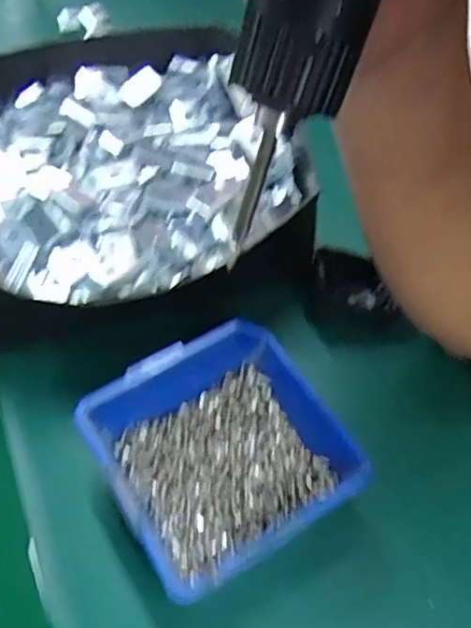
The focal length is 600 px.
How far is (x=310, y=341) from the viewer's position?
405mm

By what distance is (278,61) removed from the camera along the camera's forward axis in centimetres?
16.7

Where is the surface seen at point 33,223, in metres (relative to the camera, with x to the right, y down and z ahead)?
(-0.126, -0.056, 0.374)

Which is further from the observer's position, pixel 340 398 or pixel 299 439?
pixel 340 398

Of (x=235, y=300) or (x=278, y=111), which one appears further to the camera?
(x=235, y=300)

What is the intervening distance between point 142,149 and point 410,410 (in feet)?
0.802

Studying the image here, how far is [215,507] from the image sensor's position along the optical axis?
0.324 meters

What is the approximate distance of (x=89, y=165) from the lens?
0.410 m

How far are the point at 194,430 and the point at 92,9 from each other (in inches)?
18.09

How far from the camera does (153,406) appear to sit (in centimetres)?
34.2

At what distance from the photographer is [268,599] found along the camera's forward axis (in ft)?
1.090

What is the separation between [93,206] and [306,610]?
0.877 feet

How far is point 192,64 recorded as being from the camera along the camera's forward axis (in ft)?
1.550

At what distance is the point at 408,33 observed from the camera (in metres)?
0.200

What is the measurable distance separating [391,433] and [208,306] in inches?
5.56

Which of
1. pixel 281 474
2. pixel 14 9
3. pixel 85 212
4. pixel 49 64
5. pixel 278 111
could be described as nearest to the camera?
pixel 278 111

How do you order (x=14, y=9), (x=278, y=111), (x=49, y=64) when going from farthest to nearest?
(x=14, y=9)
(x=49, y=64)
(x=278, y=111)

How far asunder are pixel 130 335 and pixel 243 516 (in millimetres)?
143

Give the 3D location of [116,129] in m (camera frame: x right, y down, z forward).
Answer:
(-0.082, -0.127, 0.419)

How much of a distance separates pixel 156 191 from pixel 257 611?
25.9cm

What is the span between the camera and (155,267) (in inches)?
14.16

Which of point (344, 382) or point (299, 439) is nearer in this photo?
point (299, 439)

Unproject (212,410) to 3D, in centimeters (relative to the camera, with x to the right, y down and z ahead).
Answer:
(-1.4, 5.7, 35.4)
